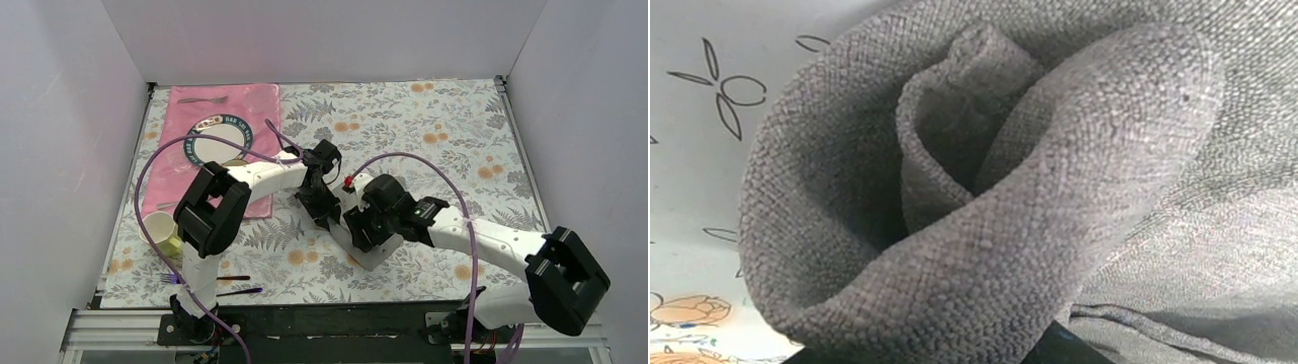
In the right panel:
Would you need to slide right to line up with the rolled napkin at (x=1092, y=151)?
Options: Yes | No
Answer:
Yes
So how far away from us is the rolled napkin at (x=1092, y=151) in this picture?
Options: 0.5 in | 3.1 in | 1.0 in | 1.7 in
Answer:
3.1 in
